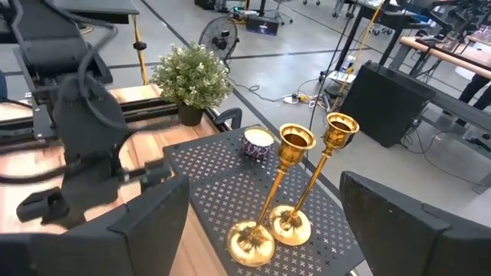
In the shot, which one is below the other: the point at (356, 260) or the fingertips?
The point at (356, 260)

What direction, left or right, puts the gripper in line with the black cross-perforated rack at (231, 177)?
Left

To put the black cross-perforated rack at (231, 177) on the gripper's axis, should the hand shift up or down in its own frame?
Down

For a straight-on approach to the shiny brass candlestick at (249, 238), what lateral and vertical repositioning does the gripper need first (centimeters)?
0.2 cm to the left / 18.2 cm down

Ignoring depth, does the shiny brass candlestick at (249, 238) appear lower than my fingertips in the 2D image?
Yes

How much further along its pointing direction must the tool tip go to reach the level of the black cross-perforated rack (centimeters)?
28.0 cm

